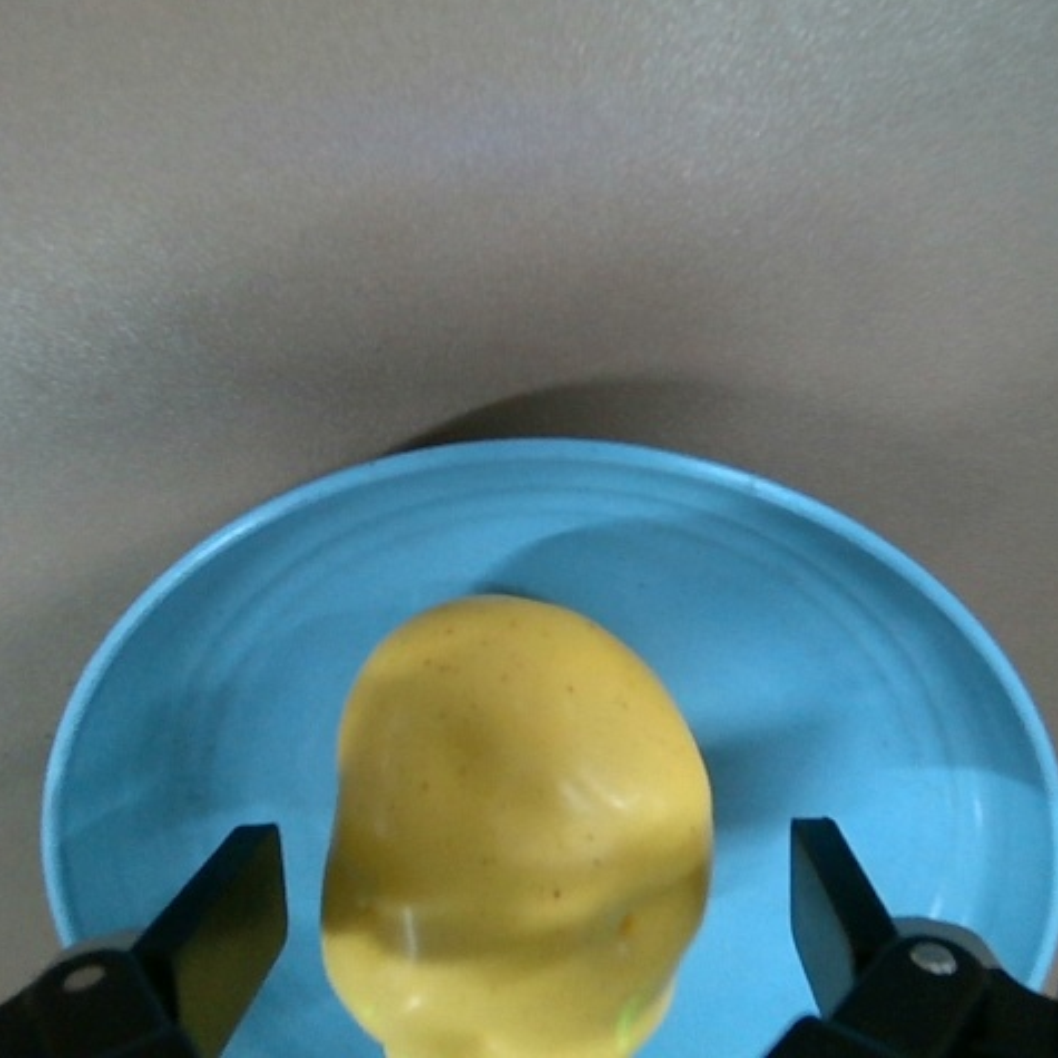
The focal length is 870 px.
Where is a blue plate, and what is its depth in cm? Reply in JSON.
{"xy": [880, 660], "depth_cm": 16.5}
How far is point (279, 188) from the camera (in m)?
0.150
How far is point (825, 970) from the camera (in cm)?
12.7
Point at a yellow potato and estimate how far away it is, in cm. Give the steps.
Pixel: (520, 825)
Edge pixels: (335, 826), (713, 826)
Size in the image = 713 - 335 = 378 px
Physical size ≈ 6.2 cm
Distance from the camera = focal length * physical size / size in the image = 870 * 6.2 / 378 = 14.3 cm
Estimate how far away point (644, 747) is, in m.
0.139
